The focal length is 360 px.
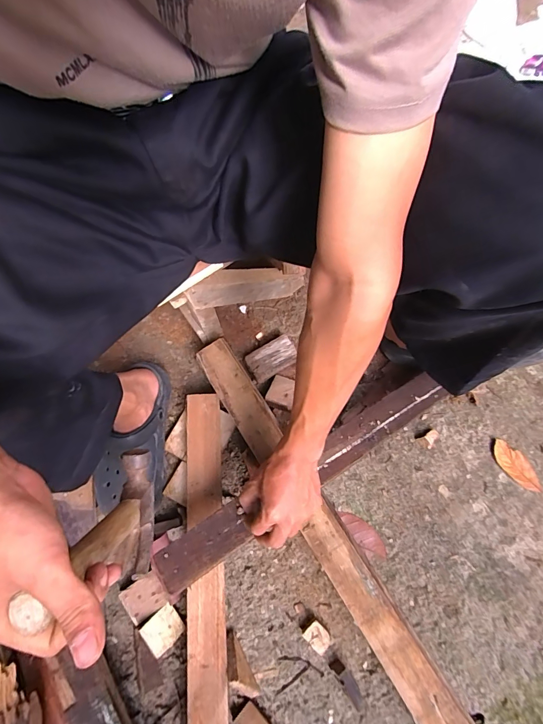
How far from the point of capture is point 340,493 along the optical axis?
2.101 ft

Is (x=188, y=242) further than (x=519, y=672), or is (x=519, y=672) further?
(x=519, y=672)

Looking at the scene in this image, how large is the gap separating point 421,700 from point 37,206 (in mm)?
745

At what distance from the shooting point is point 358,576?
53.1 centimetres

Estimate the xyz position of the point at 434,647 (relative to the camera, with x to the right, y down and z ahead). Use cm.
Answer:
(25.3, 44.3, 56.7)

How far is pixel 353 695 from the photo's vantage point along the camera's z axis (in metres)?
0.535

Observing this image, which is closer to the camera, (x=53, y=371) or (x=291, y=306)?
(x=53, y=371)

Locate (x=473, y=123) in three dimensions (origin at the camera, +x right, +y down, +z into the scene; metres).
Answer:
(0.132, -0.156, 0.236)

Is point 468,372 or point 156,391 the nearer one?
point 468,372

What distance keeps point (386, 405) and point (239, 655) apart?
1.455 feet

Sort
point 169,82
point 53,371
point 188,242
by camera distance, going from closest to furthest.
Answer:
point 169,82
point 53,371
point 188,242

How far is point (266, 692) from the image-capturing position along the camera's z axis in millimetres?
555

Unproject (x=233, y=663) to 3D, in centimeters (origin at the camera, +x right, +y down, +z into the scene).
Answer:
(-5.6, 43.8, 53.1)

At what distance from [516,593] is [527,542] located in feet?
0.264

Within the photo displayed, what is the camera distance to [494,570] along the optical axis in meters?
0.596

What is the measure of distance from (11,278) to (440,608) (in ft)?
2.405

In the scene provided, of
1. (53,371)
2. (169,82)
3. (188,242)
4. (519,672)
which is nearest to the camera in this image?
(169,82)

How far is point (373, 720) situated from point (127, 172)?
30.75 inches

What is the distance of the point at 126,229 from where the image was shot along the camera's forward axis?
0.394 meters

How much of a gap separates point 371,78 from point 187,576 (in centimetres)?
53.6

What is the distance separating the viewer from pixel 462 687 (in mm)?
547

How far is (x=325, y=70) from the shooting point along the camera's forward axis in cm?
21.5

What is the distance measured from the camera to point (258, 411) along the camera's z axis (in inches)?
24.24
